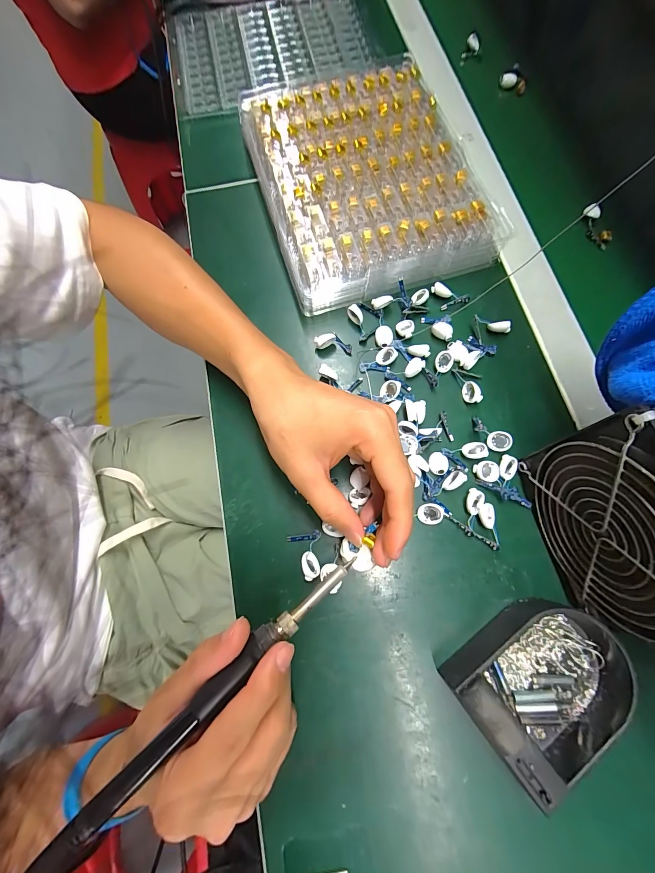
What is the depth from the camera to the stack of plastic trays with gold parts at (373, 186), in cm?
33.7
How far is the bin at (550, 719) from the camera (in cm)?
21.4
